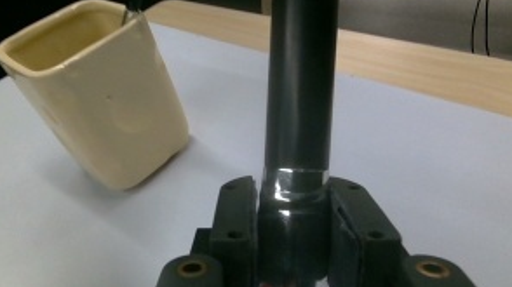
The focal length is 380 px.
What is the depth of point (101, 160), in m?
0.257
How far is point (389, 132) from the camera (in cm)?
27.6
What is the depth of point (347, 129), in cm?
28.7
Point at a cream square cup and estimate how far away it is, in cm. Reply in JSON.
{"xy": [100, 99], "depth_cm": 23.1}
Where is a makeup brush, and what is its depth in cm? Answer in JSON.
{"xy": [302, 82], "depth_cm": 7.5}
